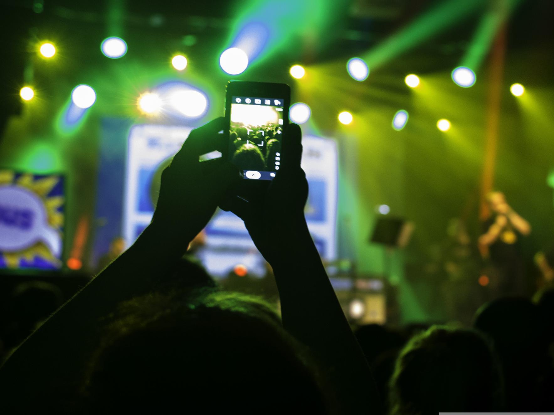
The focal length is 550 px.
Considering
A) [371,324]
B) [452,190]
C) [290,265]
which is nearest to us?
[290,265]

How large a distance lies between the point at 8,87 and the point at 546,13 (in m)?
5.27

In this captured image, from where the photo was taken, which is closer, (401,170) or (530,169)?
(530,169)

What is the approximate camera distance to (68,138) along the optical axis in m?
8.93

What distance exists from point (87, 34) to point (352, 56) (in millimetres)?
2826

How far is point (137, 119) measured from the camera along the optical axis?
27.4ft

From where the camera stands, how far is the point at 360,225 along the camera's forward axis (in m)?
9.87

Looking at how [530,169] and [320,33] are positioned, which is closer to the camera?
[320,33]

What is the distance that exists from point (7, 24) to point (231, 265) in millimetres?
5104

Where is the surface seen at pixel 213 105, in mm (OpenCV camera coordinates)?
(-976, -1559, 8369)

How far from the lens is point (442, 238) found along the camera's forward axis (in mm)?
9660

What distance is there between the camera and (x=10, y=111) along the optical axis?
375 centimetres

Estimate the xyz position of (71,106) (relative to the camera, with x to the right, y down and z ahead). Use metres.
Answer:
(-2.93, -1.43, 7.81)

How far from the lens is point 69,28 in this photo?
5.25 meters

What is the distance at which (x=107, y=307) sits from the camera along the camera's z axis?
0.67 metres

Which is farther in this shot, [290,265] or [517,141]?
[517,141]

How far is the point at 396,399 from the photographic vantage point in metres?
1.58

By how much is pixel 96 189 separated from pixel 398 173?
5315mm

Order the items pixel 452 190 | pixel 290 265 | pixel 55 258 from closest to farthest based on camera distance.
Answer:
pixel 290 265, pixel 55 258, pixel 452 190

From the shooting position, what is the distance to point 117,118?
8936mm

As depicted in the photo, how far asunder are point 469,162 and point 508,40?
3.36m

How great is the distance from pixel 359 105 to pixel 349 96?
1101mm

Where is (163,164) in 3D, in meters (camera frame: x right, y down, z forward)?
(-1.69, -0.64, 8.13)
